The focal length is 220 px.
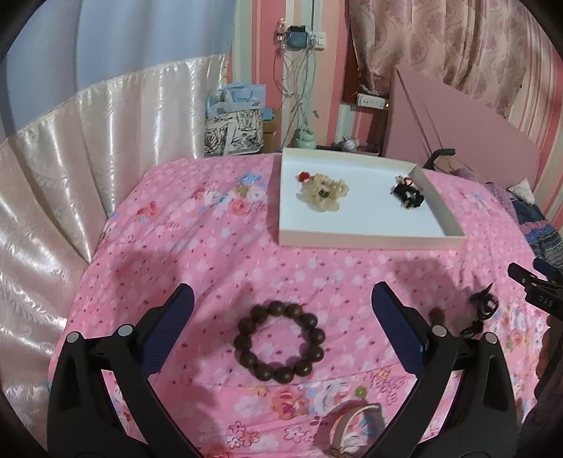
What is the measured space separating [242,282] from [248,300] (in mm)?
24

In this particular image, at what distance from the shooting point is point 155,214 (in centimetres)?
32.4

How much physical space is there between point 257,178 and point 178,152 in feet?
0.90

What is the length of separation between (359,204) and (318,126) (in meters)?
0.82

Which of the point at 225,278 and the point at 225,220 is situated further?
the point at 225,220

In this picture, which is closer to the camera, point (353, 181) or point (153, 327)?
point (153, 327)

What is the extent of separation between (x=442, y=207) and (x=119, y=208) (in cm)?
63.1

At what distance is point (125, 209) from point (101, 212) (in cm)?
5.0

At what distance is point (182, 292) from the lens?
0.09 metres

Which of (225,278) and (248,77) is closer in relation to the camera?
(225,278)

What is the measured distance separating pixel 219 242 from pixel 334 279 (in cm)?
16.3

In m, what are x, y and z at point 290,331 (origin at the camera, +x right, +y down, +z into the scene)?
(0.010, 0.116, 0.218)

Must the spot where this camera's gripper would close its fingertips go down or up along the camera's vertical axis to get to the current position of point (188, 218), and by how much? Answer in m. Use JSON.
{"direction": "up", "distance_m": 0.044}

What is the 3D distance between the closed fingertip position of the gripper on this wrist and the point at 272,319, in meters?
0.12

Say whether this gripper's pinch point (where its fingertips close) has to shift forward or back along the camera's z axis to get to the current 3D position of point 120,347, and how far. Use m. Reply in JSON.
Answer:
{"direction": "back", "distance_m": 0.079}

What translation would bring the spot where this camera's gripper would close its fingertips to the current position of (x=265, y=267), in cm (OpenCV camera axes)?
(-2.1, 1.9, 14.6)

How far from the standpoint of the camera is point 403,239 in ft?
0.93

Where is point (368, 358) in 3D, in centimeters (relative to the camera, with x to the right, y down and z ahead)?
(9.5, 14.6, 19.1)

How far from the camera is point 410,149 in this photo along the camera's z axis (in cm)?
95.2

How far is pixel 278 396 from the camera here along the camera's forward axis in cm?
16.4

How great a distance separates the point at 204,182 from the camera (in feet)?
1.28

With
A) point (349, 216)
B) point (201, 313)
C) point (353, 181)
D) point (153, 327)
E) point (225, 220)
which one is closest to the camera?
point (153, 327)

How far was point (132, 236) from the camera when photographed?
28.8 centimetres

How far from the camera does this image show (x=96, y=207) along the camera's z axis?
27.6 cm

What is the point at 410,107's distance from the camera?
32.58 inches

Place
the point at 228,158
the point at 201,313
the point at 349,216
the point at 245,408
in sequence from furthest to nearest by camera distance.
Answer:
the point at 228,158, the point at 349,216, the point at 201,313, the point at 245,408

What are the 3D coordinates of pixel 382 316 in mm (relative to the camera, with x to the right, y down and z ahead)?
(48, 44, 89)
